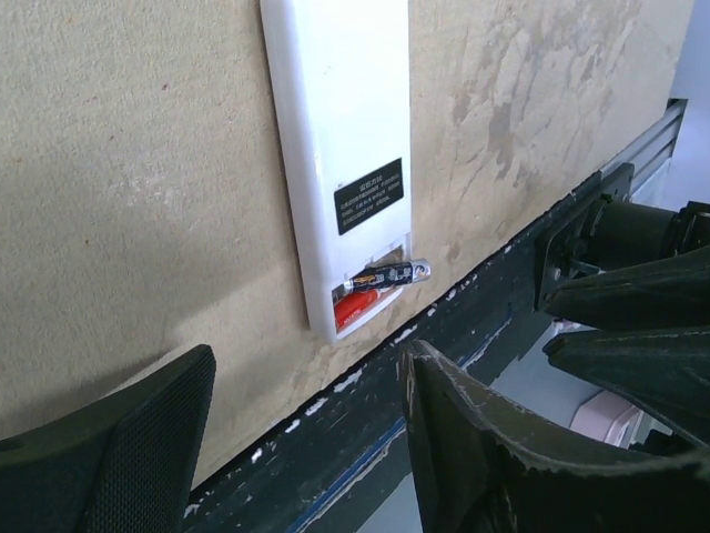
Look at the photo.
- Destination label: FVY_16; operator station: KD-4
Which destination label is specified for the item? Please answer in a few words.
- FVY_16
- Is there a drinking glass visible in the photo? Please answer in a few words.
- No, there is not.
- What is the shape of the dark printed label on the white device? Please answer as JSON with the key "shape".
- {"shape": "rectangle"}
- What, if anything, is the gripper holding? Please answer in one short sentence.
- The gripper is not holding anything.
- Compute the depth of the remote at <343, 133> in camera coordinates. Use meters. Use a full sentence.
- The z-distance from the camera to the remote at <343, 133> is 0.155 m.
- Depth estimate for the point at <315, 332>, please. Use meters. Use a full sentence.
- Relative to the camera, the point at <315, 332> sits at a depth of 0.194 m.
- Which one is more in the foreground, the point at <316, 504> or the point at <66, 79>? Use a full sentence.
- Of the point at <316, 504> and the point at <66, 79>, the shallower in depth is the point at <66, 79>.
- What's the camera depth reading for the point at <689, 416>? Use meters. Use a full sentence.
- The point at <689, 416> appears at a camera distance of 0.162 m.
